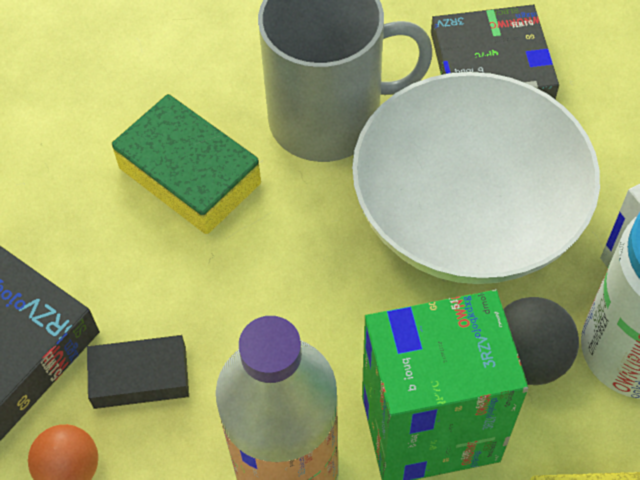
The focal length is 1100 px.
- Tell me the distance from the viewpoint to the ball at column 63, row 454. (in cm) Leave out the unit.
= 66.1
- How far into the scene is the spot at column 506, row 286, counting from the camera (cm)? Leave out the unit.
= 76.0
- From the camera, how far is the sponge at column 187, row 163 (cm)? Leave out the unit.
= 77.7
